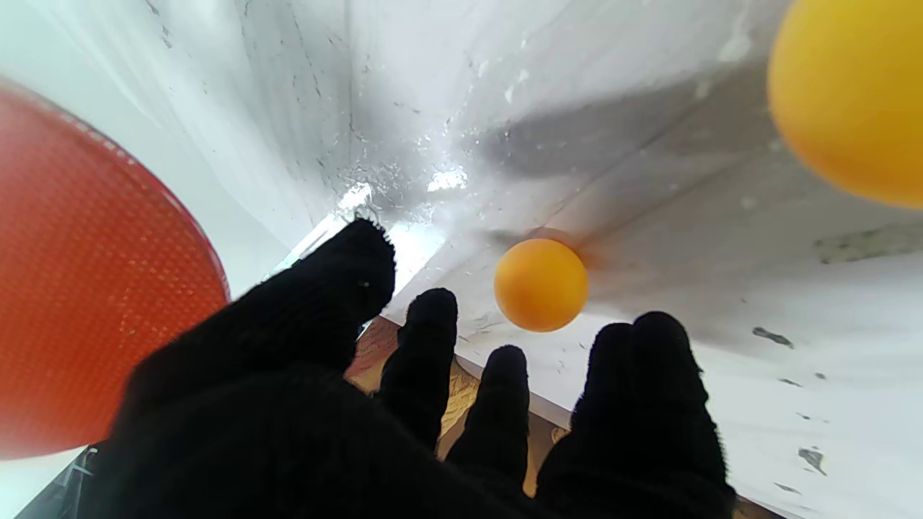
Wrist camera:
The width across the orange ball seen at <539, 280> works out to 3.8 centimetres.
